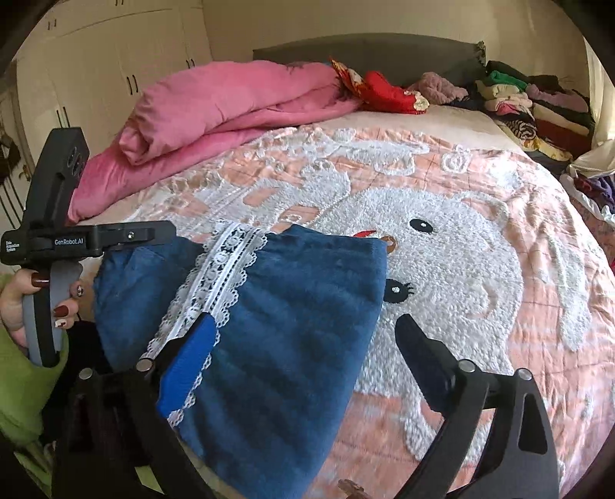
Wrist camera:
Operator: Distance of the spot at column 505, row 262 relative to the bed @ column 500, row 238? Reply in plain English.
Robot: Somewhere around 55 mm.
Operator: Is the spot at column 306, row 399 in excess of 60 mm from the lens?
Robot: yes
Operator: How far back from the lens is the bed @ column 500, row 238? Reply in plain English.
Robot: Roughly 224 mm from the viewpoint.
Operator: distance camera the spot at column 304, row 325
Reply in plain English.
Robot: About 172 mm from the camera.
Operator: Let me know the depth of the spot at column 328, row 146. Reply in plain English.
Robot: Looks like 506 mm.
